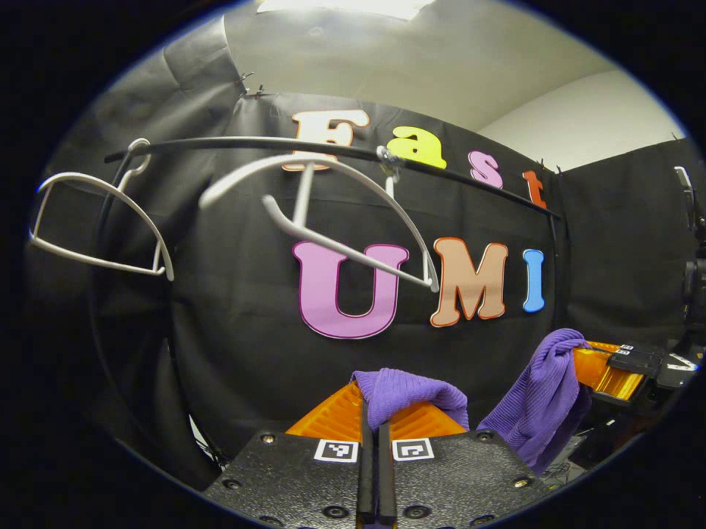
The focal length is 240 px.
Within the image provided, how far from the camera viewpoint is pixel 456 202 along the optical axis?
71.4cm

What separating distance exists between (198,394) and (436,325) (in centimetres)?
71.8

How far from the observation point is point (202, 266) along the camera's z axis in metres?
0.51

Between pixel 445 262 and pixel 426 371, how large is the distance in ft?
1.25

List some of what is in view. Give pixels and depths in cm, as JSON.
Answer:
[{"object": "purple garment", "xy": [411, 393], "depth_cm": 10.1}, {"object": "black rail", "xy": [257, 143], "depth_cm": 23.7}]

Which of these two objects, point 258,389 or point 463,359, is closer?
point 258,389

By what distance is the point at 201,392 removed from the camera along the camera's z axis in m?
0.43

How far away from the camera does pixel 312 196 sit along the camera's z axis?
0.64 metres

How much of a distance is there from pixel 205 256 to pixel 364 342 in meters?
0.49

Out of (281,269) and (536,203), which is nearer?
(281,269)

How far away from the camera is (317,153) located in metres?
0.27

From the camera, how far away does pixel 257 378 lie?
506 millimetres

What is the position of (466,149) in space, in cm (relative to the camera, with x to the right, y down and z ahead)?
(47.4, -56.8, 81.1)

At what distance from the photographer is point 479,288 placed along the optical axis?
664mm

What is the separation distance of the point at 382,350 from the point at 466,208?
1.946 feet

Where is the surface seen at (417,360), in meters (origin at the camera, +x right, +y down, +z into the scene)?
(0.185, 0.322, 0.622)

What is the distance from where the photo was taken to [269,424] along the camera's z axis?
481mm

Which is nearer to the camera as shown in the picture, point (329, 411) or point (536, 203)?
point (329, 411)
